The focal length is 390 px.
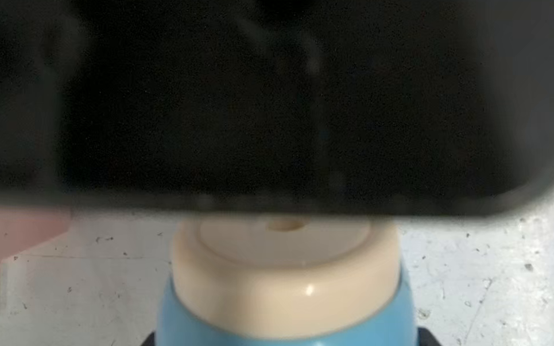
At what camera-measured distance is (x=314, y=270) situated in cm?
6.6

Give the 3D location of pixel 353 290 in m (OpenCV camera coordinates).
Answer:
(0.013, 0.018, 0.067)

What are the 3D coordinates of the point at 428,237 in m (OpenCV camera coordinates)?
(0.055, 0.021, 0.147)

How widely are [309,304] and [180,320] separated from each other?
2.4 centimetres

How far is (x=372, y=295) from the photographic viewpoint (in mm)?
69

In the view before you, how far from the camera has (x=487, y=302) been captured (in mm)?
147

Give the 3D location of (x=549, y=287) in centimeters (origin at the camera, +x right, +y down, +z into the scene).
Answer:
(9.6, 3.7, 14.4)

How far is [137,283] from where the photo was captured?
0.533 feet

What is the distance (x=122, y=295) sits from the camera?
0.164 m

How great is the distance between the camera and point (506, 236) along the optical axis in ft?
0.471

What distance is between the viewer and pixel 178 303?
73mm

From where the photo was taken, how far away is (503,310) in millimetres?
147

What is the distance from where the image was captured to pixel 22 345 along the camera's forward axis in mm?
173

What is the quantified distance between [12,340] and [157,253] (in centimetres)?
7.7

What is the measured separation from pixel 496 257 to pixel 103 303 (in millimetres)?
154
